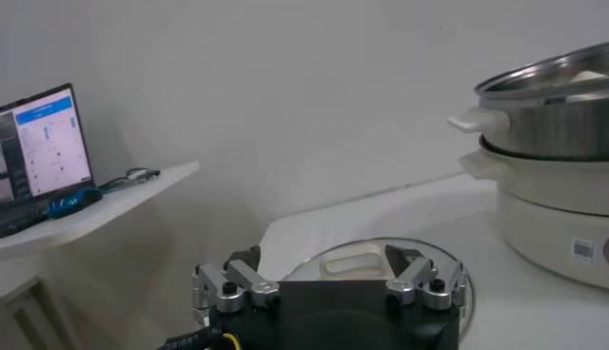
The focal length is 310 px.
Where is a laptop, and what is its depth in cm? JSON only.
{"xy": [45, 166], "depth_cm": 72.0}
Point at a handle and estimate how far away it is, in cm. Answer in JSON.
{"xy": [482, 121], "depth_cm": 35.1}
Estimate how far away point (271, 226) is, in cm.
75.5
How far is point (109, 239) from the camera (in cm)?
89.6
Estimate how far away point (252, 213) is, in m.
0.818
